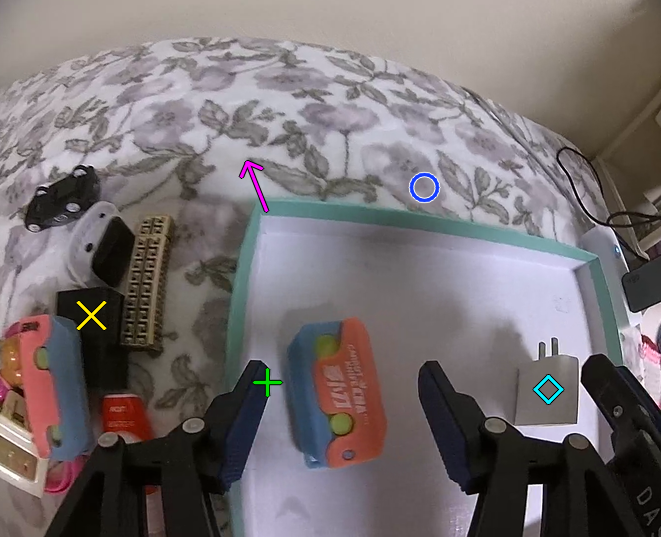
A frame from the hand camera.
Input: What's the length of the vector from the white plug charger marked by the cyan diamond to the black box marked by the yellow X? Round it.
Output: 25 centimeters
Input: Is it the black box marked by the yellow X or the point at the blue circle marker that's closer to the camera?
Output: the black box marked by the yellow X
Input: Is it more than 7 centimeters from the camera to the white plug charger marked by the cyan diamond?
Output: yes
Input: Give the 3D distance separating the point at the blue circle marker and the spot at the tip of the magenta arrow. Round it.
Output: 13 centimeters
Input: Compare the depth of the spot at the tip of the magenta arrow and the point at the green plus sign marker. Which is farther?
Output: the spot at the tip of the magenta arrow
